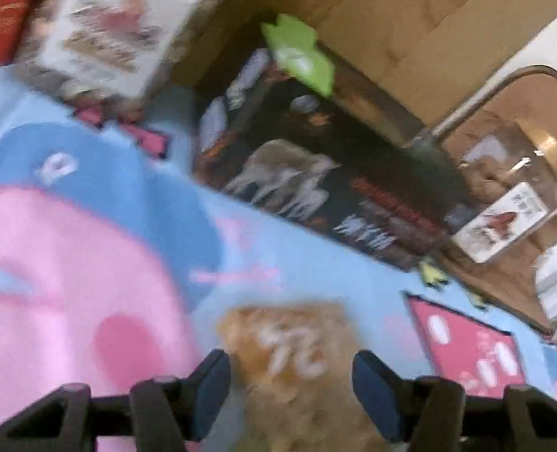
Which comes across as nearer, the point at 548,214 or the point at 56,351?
the point at 56,351

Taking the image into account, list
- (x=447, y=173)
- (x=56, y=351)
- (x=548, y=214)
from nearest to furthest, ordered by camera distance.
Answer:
(x=56, y=351) < (x=447, y=173) < (x=548, y=214)

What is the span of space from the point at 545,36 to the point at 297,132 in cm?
33.0

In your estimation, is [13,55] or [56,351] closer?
[56,351]

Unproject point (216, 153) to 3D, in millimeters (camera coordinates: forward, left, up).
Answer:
(224, 34, 40)

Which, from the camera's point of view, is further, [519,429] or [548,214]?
[548,214]

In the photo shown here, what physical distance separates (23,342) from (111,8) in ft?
0.508

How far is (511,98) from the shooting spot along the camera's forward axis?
15.14 inches

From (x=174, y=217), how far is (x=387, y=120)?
228 millimetres

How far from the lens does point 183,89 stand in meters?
0.298

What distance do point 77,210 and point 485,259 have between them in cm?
39.3

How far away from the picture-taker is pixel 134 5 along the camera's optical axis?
0.174m

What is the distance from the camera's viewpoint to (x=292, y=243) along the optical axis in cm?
25.1

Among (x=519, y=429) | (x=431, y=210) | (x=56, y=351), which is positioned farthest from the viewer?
(x=431, y=210)

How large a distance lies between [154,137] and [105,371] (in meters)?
0.146

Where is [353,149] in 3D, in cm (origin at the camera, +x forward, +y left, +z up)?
(23.0, -4.2, 4.4)

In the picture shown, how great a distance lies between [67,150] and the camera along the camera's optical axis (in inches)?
7.17

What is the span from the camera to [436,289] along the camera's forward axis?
34.5cm

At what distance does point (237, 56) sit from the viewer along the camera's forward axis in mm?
249

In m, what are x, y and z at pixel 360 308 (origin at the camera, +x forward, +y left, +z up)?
(0.253, -0.051, -0.051)

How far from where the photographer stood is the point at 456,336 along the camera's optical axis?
1.035 ft

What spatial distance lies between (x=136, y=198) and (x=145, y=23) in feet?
0.291

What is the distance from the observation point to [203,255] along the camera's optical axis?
0.652 ft
